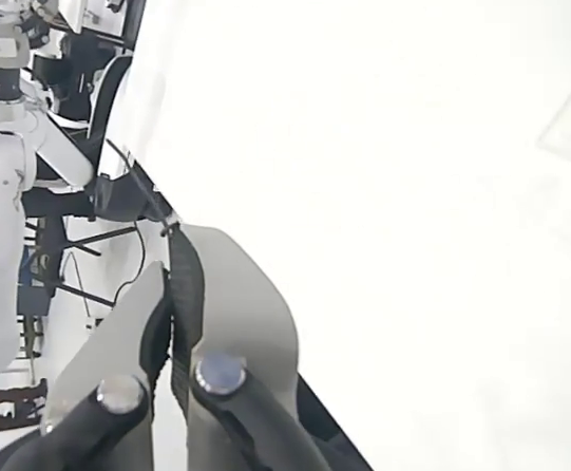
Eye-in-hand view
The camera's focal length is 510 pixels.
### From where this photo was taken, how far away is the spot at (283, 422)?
7.8 cm

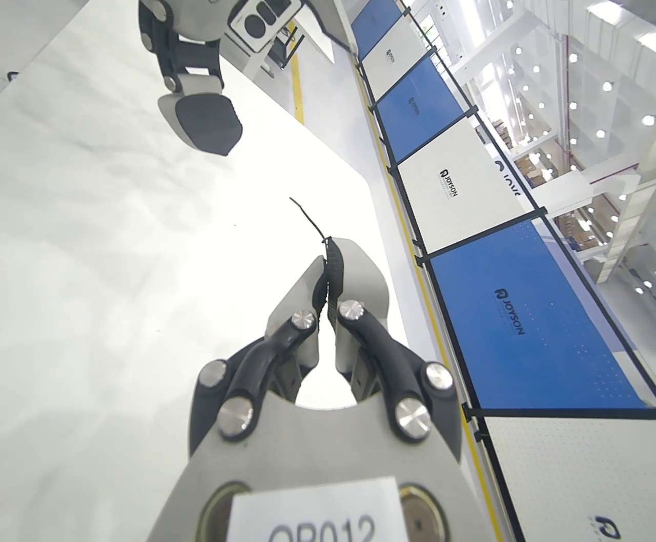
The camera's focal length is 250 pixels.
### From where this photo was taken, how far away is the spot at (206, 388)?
6.8 cm

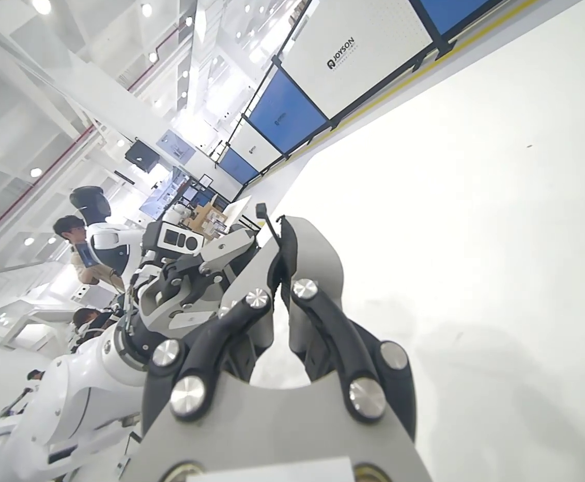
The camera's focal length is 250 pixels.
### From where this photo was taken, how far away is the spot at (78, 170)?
466.4 cm

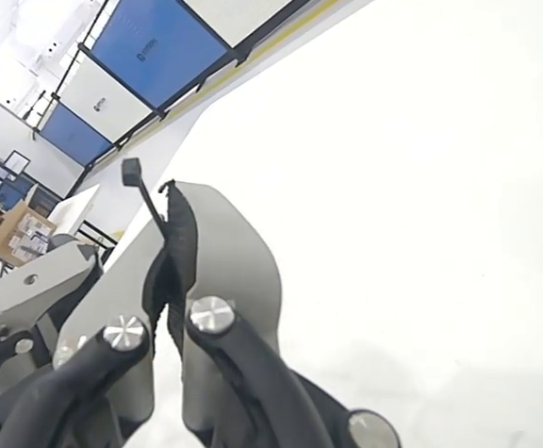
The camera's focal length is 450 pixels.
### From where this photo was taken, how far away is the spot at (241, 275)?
10.1 cm

